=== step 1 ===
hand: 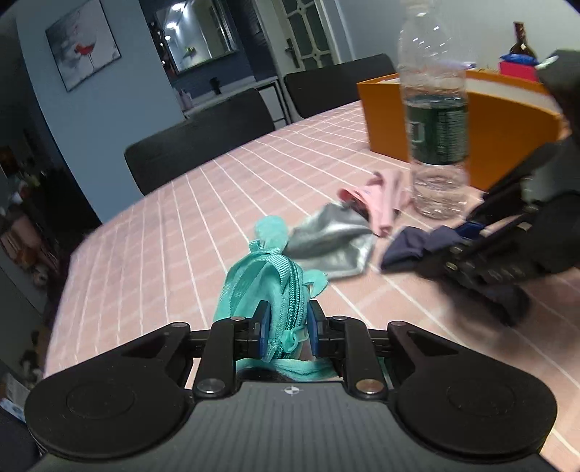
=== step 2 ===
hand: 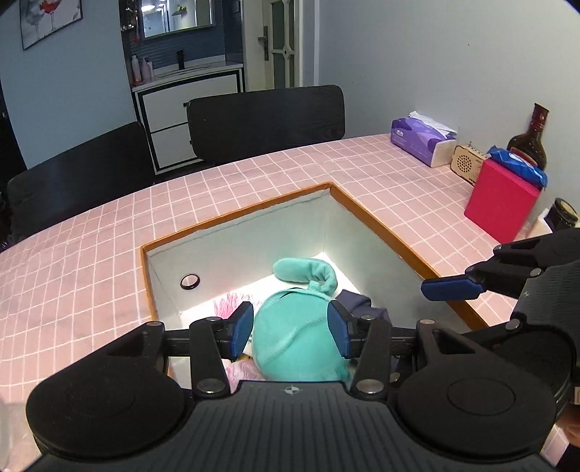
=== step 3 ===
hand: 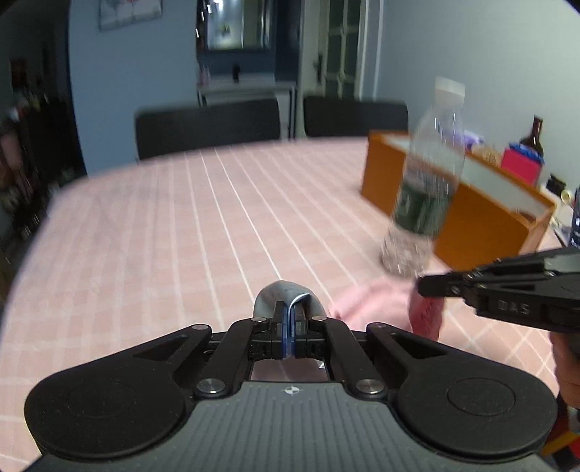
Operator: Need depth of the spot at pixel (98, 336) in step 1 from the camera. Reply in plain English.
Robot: The estimated depth of the spot at pixel (98, 336) in step 1 from the camera is 26.6 cm.
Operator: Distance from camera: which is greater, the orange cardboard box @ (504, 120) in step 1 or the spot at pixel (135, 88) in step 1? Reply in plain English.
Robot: Of the pair the orange cardboard box @ (504, 120) in step 1 and the spot at pixel (135, 88) in step 1, the one farther out is the spot at pixel (135, 88) in step 1.
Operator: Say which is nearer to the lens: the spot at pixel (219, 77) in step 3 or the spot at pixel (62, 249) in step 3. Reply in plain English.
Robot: Looking at the spot at pixel (219, 77) in step 3 and the spot at pixel (62, 249) in step 3, what sits nearer the lens is the spot at pixel (62, 249) in step 3.
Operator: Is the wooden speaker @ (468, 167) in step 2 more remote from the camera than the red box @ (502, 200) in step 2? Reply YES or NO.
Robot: YES
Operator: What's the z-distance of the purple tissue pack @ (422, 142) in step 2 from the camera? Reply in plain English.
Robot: Seen from the camera, the purple tissue pack @ (422, 142) in step 2 lies at a depth of 56.9 cm.
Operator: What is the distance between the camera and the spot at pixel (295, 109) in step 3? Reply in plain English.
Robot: The camera is separated from the spot at pixel (295, 109) in step 3 by 207.1 cm.
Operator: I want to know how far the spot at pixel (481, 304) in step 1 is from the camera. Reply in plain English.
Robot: The camera is separated from the spot at pixel (481, 304) in step 1 by 16.9 cm.
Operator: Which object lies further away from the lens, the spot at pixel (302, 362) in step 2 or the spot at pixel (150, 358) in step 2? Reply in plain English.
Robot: Comparing the spot at pixel (150, 358) in step 2 and the spot at pixel (302, 362) in step 2, the more distant object is the spot at pixel (302, 362) in step 2.
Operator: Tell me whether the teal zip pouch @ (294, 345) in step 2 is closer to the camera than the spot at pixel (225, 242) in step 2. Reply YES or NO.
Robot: YES
